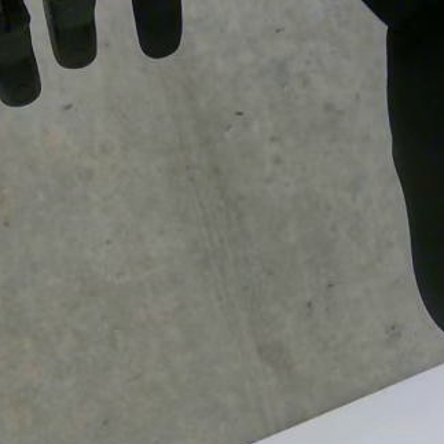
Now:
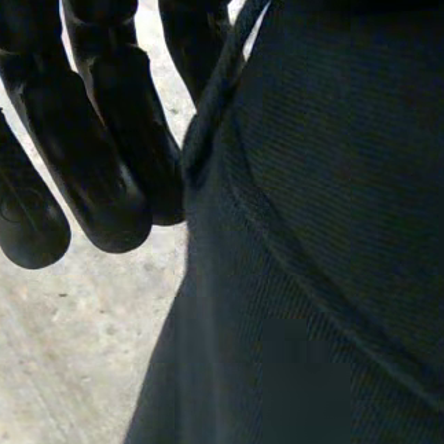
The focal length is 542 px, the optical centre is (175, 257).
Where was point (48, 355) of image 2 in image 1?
[214, 168]
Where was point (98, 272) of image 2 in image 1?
[277, 100]
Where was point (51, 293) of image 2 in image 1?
[228, 108]
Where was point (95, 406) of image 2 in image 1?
[246, 226]
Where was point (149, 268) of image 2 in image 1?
[328, 108]
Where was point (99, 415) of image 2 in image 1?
[248, 238]
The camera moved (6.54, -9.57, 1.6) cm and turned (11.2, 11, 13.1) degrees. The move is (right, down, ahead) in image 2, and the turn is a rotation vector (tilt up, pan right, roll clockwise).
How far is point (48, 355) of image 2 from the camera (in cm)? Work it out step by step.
Match in image 1: (214, 168)
Lens distortion: small
Without the rotation = (214, 168) rotated by (-11.2, -11, -13.1) degrees = (101, 279)
Shift in y = 279 - 355 = -76 px
Pixels from centre = 279 - 257 = 22 px
Depth = (focal length * move down - pixels from centre * move ahead) / shift = (542 * (-9.57) - 22 * 1.6) / (-76) = (-5186.94 - 35.2) / (-76) = -5222.14 / (-76) = 68.7 cm
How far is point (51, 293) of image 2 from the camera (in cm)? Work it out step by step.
Match in image 1: (228, 108)
Lens distortion: small
Without the rotation = (228, 108) rotated by (-11.2, -11, -13.1) degrees = (102, 220)
Shift in y = 220 - 293 = -73 px
Pixels from centre = 220 - 257 = -37 px
Depth = (focal length * move down - pixels from centre * move ahead) / shift = (542 * (-9.57) - (-37) * 1.6) / (-73) = (-5186.94 - (-59.2)) / (-73) = -5127.74 / (-73) = 70.2 cm
